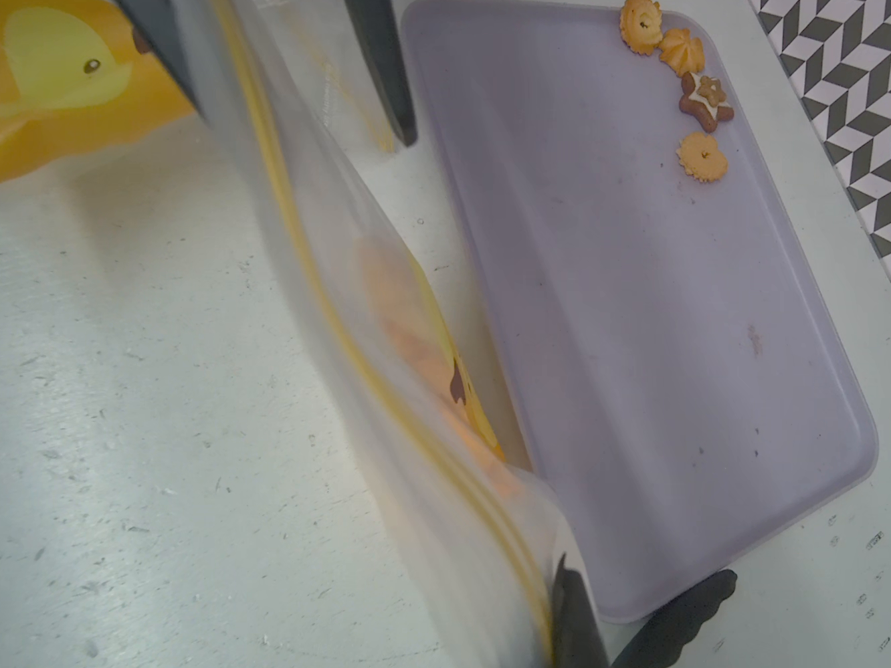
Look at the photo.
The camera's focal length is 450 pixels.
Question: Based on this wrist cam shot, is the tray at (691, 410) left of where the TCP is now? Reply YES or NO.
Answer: NO.

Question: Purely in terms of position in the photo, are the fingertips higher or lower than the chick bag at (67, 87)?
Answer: Lower.

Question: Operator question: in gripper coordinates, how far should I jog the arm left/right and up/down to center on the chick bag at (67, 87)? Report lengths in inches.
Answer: left 6.9, then up 3.6

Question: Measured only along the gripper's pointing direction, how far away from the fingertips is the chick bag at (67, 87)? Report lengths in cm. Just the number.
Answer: 13.4

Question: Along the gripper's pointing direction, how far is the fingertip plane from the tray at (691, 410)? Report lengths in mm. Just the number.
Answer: 201

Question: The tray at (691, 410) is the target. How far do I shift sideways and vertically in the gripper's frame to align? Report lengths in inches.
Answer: right 4.9, then down 3.7

